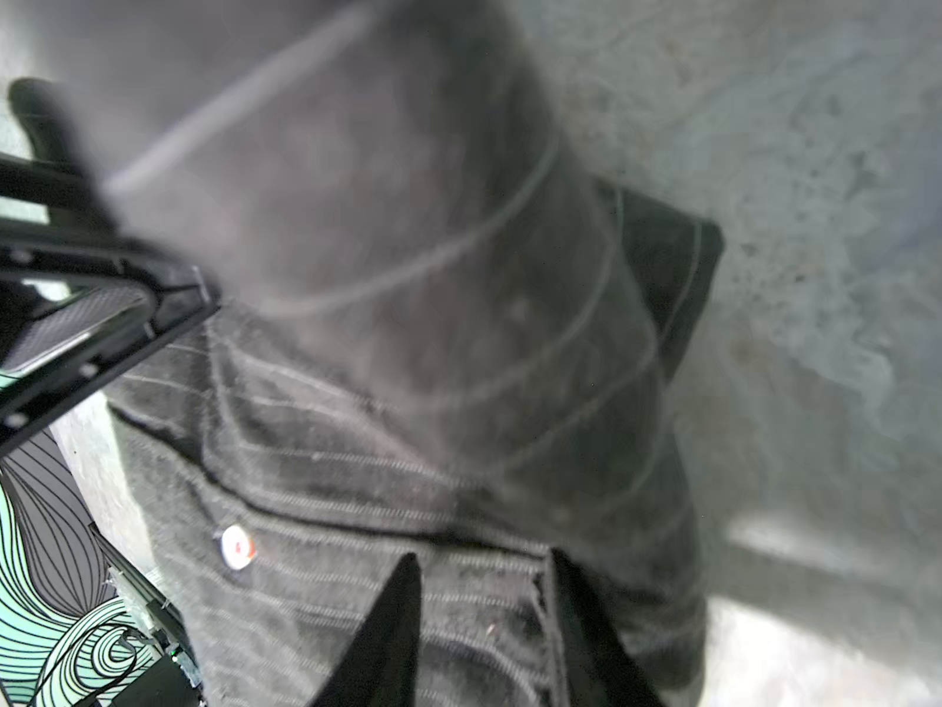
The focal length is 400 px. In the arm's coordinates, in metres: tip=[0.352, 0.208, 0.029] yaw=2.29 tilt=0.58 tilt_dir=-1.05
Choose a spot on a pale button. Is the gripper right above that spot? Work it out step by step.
Pale button: at (236, 543)
Going straight down, the gripper lands at: (502, 538)
Gap right in the image ≈ -0.098 m
Gap up in the image ≈ -0.034 m
Image right, in the arm's axes = (cos(yaw), sin(yaw)) = (cos(2.29), sin(2.29)) = (-0.659, 0.752)
Image up, in the arm's axes = (-sin(yaw), cos(yaw)) = (-0.752, -0.659)
Move = gap right · image right + gap up · image up = -0.098 · (-0.659, 0.752) + (-0.034) · (-0.752, -0.659) = (0.090, -0.051) m
Target = tip + move = (0.352, 0.208) + (0.090, -0.051) = (0.442, 0.157) m
Distance to move = √(0.090² + (-0.051)²) = 0.103 m
Lined up (within 0.02 m)? 0.103 ≥ 0.02, so no
